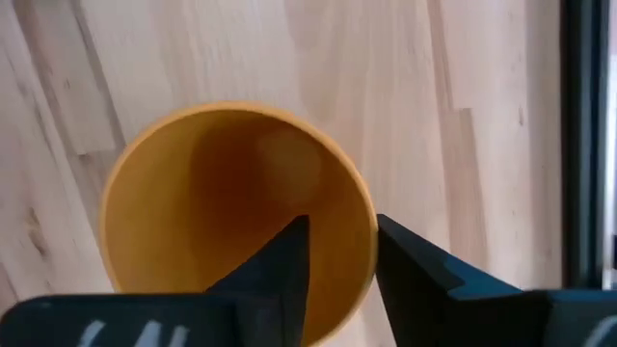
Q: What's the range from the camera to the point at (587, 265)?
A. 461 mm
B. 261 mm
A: B. 261 mm
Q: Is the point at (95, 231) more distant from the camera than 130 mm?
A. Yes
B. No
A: A. Yes
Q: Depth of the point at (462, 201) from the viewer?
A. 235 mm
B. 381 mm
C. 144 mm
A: A. 235 mm
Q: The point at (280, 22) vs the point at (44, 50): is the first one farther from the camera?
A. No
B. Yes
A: A. No
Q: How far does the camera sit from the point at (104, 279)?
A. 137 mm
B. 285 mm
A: B. 285 mm
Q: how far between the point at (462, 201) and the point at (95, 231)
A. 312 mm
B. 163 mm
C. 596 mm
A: A. 312 mm
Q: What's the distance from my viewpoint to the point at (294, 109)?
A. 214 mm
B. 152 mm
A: A. 214 mm
